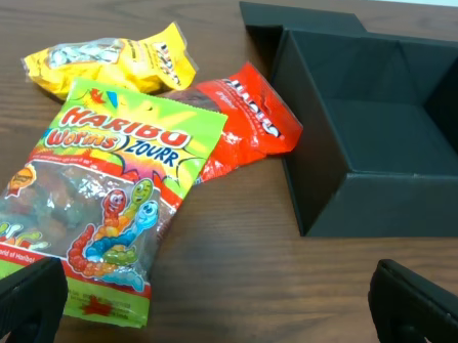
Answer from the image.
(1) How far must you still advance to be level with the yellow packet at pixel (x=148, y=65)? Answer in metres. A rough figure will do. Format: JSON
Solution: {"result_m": 0.25}
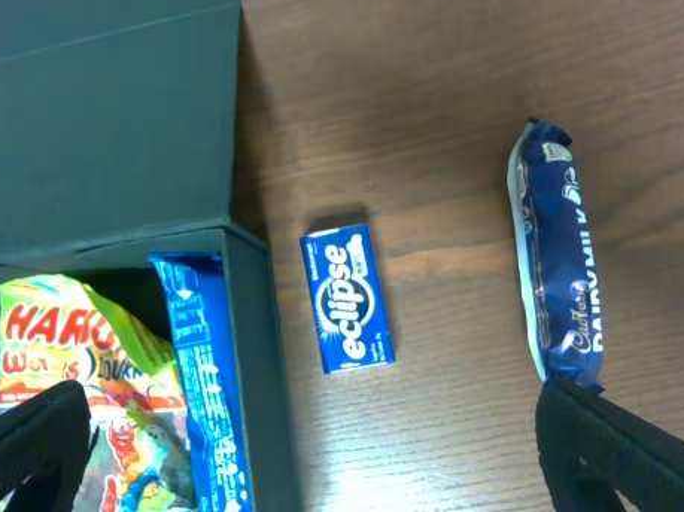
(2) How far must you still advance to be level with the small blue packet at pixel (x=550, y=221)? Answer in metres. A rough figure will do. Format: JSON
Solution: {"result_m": 0.16}
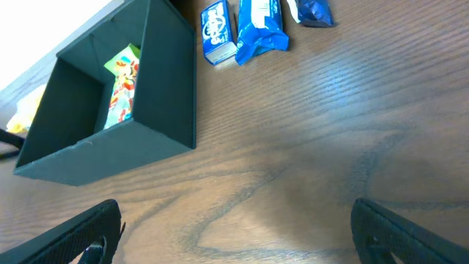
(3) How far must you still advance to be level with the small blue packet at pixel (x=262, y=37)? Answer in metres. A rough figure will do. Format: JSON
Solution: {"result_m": 0.17}
